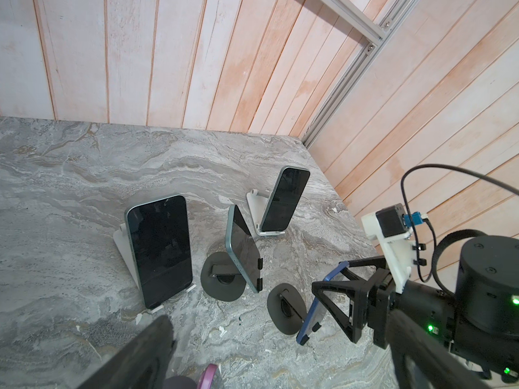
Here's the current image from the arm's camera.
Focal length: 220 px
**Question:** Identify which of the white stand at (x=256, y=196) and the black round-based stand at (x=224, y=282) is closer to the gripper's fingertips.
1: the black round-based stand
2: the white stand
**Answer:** 1: the black round-based stand

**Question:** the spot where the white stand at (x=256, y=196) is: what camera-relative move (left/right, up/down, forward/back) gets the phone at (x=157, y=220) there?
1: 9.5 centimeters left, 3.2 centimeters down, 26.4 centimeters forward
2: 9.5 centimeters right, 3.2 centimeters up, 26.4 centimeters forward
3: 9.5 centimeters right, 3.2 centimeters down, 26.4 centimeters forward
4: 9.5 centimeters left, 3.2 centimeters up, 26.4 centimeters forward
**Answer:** 2: 9.5 centimeters right, 3.2 centimeters up, 26.4 centimeters forward

